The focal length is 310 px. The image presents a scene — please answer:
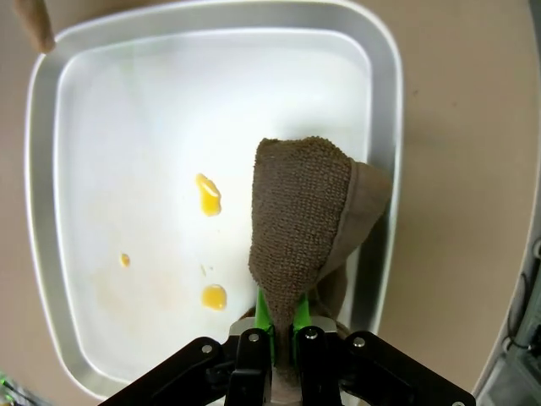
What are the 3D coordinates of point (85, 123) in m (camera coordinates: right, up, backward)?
(-0.156, 0.072, -0.222)

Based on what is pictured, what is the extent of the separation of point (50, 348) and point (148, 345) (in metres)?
0.17

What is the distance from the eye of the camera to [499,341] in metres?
0.22

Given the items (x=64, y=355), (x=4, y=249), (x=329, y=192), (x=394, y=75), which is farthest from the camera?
(x=4, y=249)

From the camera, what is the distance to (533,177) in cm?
19.1

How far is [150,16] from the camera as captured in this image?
0.609 ft

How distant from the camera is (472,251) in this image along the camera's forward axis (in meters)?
0.21

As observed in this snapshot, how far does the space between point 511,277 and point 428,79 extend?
18.3 cm

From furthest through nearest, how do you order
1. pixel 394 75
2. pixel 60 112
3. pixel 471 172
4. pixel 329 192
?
pixel 60 112 → pixel 471 172 → pixel 394 75 → pixel 329 192

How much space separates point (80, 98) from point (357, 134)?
22.8 centimetres

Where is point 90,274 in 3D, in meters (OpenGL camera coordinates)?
(-0.166, -0.060, -0.247)

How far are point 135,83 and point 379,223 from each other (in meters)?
0.21

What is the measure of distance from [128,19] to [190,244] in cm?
18.2

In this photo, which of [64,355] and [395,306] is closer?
[395,306]

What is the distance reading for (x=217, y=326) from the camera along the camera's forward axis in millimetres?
242

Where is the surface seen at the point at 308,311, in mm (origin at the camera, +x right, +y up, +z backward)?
(16, -42, -122)

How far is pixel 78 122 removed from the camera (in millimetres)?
223

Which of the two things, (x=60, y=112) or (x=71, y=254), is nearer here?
(x=60, y=112)

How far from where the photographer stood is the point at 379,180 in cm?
12.5

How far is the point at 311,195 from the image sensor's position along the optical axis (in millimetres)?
118

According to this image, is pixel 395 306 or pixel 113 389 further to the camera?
pixel 113 389

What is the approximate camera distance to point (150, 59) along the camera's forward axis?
0.684 feet

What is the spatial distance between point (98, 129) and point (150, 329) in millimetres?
180
